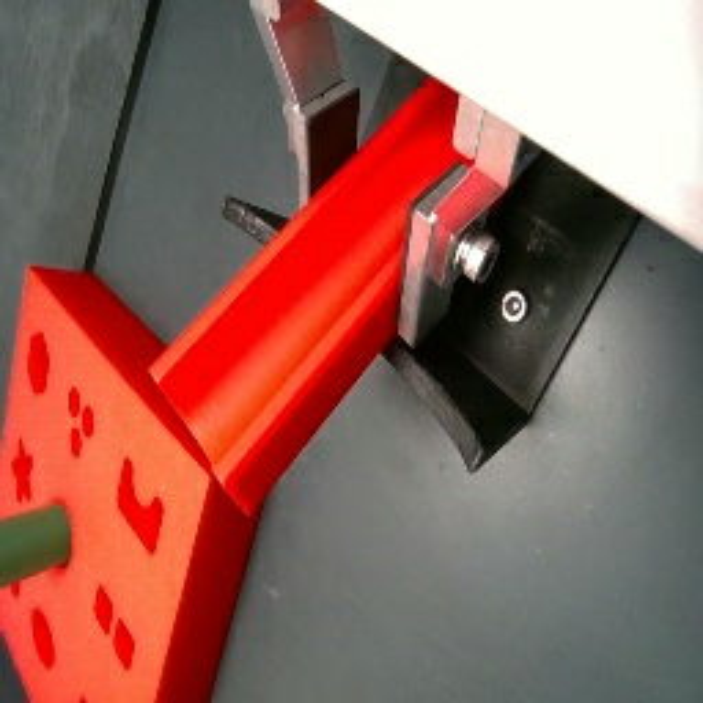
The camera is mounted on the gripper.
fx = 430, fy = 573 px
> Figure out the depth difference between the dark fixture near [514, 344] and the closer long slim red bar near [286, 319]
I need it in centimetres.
5 centimetres
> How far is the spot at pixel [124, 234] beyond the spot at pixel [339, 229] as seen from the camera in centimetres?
21 centimetres
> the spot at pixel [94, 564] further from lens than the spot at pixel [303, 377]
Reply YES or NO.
YES
